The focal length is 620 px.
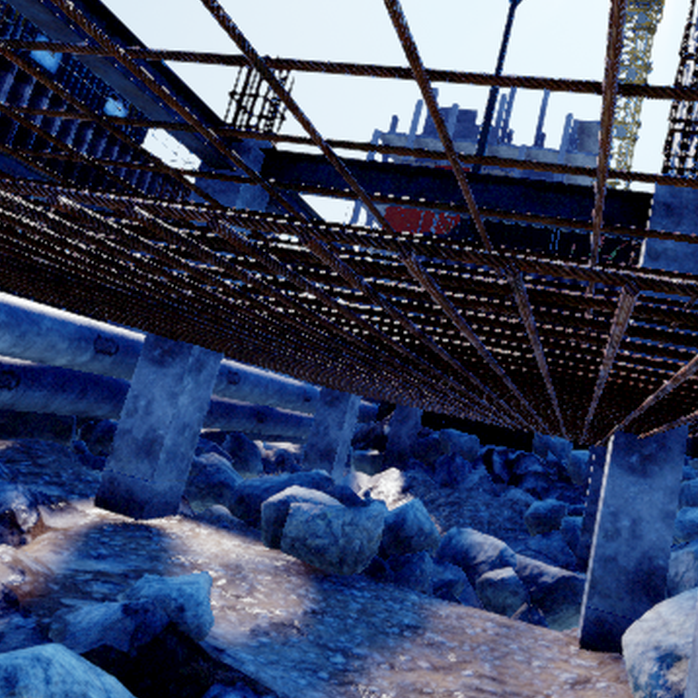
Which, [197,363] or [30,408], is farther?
[30,408]

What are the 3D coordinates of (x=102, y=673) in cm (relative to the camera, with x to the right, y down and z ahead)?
(-89, 119, 256)

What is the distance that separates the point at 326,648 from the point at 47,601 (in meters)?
1.69

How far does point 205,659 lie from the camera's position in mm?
3454

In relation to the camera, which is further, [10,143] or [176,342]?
[10,143]

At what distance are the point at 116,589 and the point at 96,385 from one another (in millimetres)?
5553

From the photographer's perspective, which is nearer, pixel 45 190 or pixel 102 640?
pixel 45 190

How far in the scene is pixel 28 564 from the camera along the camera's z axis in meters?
4.58

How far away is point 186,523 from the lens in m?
7.15

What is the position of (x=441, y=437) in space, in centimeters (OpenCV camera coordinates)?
(253, 227, 1632)

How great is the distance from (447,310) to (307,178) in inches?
231

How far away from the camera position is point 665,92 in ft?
4.36

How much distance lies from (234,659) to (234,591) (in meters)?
1.34

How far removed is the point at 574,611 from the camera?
23.7ft

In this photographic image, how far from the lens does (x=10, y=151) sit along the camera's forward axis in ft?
10.4

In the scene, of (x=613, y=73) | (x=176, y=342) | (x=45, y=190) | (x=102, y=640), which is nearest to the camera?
(x=613, y=73)

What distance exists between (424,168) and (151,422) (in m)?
3.96

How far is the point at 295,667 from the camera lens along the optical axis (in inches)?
150

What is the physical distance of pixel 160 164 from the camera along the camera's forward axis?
2752 millimetres

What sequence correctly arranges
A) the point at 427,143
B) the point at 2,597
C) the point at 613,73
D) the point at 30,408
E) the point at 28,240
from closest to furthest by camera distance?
the point at 613,73, the point at 28,240, the point at 2,597, the point at 30,408, the point at 427,143

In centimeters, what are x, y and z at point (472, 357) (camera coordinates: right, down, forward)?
(60, 3, 289)

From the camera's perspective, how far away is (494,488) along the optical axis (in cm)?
1436

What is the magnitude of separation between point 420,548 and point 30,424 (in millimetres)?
6147
